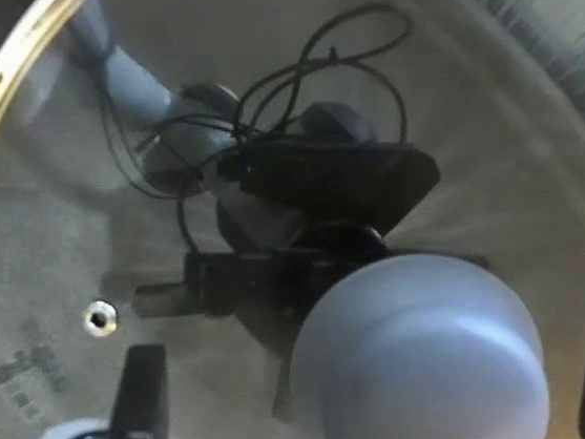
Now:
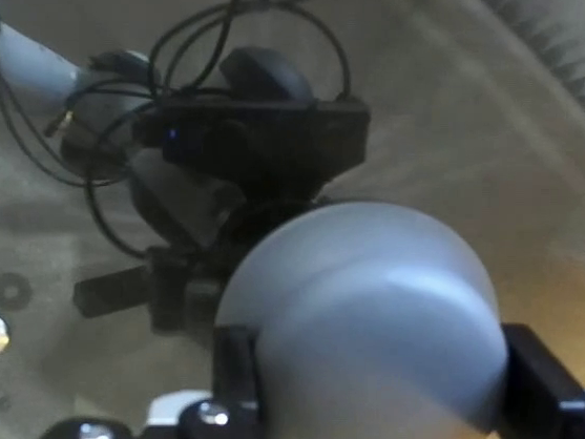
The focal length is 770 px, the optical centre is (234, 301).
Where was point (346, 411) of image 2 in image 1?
[395, 426]
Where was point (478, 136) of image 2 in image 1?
[539, 210]
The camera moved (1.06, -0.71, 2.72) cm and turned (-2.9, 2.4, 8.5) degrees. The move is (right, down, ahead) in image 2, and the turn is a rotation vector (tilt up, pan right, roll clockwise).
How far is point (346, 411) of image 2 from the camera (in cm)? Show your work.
In image 1: (395, 426)
Lens distortion: small
Without the rotation = (395, 426) rotated by (2.9, -2.4, -8.5) degrees = (374, 363)
Parallax in y = 363 - 411 = -48 px
Pixels from centre = 363 - 301 = 62 px
Depth = (focal length * move down - pixels from centre * move ahead) / parallax = (770 * (-0.71) - 62 * 2.72) / (-48) = (-546.7 - 168.64) / (-48) = -715.34 / (-48) = 14.9 cm
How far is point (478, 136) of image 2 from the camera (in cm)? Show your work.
In image 1: (539, 210)
Lens distortion: small
Without the rotation = (539, 210) rotated by (2.9, -2.4, -8.5) degrees = (485, 130)
Parallax in x = 485 - 478 = 7 px, too small to triangulate
Estimated depth: about 19.4 cm
